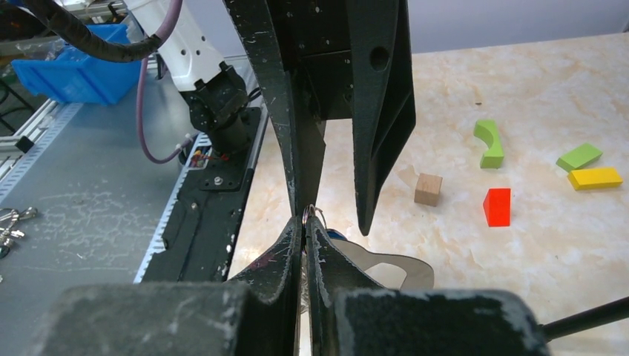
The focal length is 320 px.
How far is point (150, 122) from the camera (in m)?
0.66
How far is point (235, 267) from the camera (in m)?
0.43
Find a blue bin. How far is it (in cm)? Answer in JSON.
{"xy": [74, 67], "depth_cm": 64.3}
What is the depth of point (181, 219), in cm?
48.5
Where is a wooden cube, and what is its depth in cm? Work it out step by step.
Position in the image: (428, 188)
Edge pixels: (425, 205), (430, 174)
Size in pixels = sqrt((430 - 425)^2 + (205 - 174)^2) = 31 px
Actual size ≈ 4.2 cm
Distance from the camera = focal length * actual size / size in pixels = 320 * 4.2 / 31 = 43.4 cm
